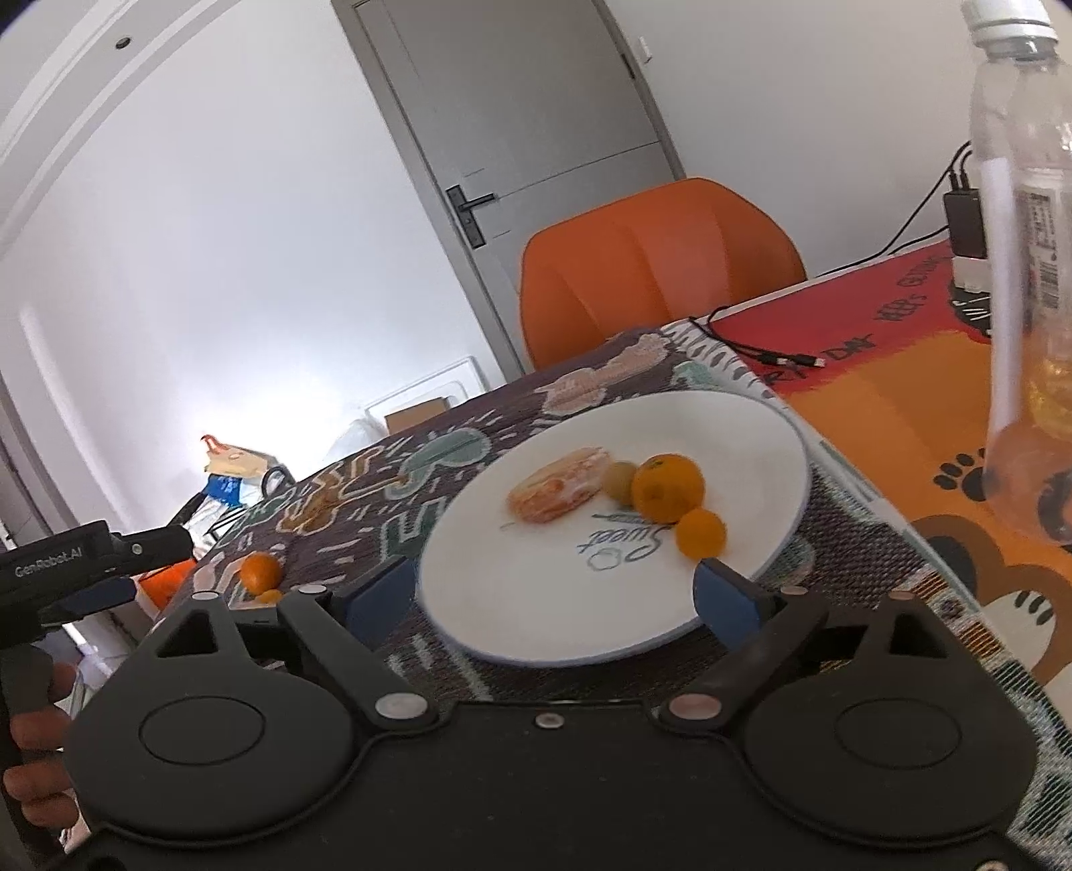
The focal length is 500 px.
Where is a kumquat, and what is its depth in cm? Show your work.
Position in the image: (699, 533)
Endpoints: (683, 554), (719, 517)
Span in the image = √((719 - 683)² + (554 - 517)²) = 52 px
Real span ≈ 2.4 cm
Distance from the camera = focal length × real span / span in the image = 500 × 2.4 / 52 = 23.1 cm
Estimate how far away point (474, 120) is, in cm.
144.0
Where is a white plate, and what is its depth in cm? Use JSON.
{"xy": [508, 604], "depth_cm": 23.8}
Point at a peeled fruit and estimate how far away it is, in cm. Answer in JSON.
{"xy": [559, 492], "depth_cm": 29.7}
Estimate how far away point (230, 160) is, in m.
1.38
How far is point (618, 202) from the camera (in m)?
0.81
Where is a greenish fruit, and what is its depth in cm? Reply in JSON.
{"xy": [620, 481], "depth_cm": 27.9}
